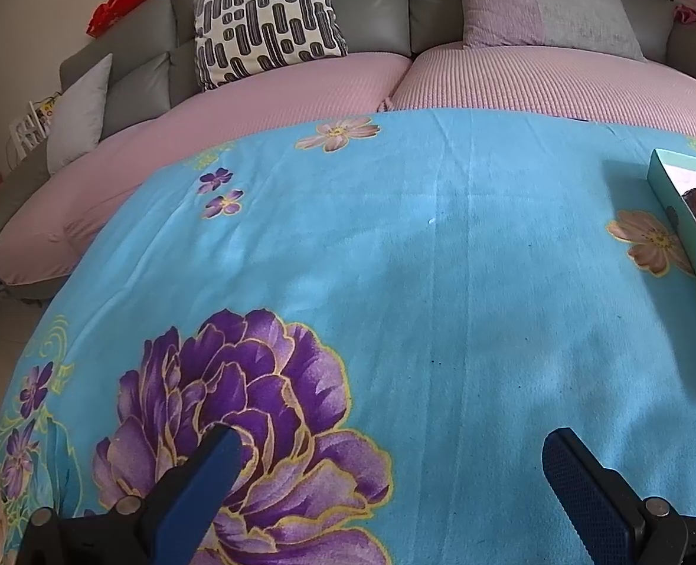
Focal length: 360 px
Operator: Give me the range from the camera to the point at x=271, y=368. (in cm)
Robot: 17.8 centimeters
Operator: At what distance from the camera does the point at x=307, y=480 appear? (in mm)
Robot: 137 millimeters
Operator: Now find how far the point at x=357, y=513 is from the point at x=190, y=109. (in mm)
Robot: 840 millimeters
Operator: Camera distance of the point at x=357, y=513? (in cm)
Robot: 12.1 centimeters
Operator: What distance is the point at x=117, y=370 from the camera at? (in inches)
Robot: 8.0 inches
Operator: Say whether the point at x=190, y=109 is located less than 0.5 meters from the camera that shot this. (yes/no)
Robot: no
